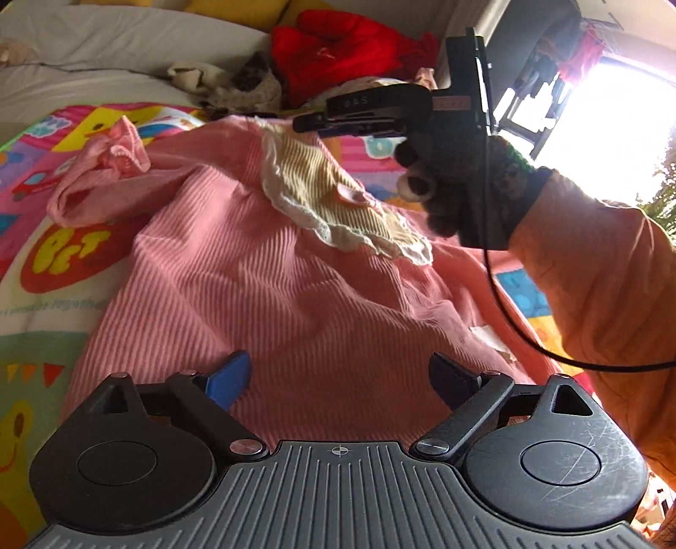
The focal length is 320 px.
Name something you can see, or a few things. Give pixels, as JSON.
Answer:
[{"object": "cream lace-edged collar", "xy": [310, 179]}, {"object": "orange sleeve", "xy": [600, 270]}]

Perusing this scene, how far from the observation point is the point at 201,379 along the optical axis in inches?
3.72

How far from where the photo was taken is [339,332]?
0.16 m

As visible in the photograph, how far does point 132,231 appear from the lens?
194 mm

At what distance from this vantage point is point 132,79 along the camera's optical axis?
2.201 feet

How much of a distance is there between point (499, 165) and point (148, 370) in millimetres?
244

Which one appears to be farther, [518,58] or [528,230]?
[518,58]

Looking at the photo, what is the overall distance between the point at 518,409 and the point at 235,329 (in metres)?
0.12

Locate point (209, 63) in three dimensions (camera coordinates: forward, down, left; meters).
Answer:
(0.827, -0.737, 0.438)

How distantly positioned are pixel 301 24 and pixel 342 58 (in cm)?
25.9

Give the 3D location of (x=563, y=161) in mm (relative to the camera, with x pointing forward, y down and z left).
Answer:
(2141, -1043, -1995)

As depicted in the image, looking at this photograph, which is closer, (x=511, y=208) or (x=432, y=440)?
(x=432, y=440)

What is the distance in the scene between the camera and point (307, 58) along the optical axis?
81.8 cm

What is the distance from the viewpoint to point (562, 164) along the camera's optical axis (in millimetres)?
2156

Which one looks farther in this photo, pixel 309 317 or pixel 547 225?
pixel 547 225

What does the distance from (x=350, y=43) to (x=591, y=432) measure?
1094 millimetres

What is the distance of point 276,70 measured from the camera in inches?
33.18

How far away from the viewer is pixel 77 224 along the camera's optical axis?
18.1cm
